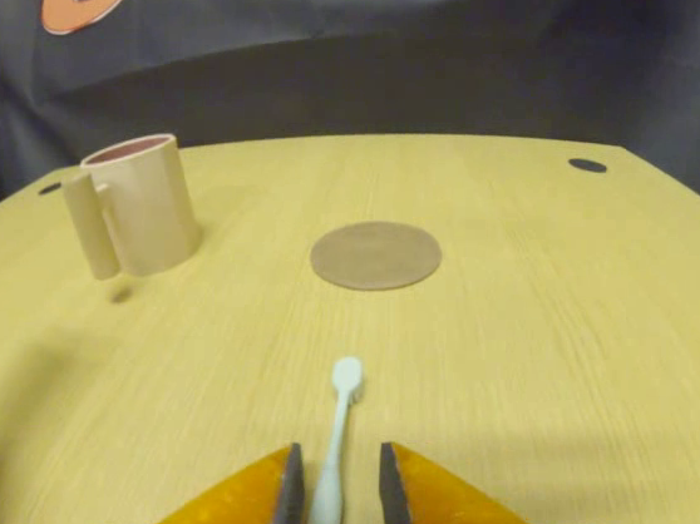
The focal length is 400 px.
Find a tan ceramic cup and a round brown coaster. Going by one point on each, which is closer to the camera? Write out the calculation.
Tan ceramic cup: pixel (129, 208), depth ≈ 25.9 cm
Round brown coaster: pixel (370, 255), depth ≈ 29.6 cm
Comparison: 25.9 < 29.6
Closer to the camera: tan ceramic cup
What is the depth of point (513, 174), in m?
0.433
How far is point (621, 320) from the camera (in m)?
0.213
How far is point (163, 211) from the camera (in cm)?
27.9
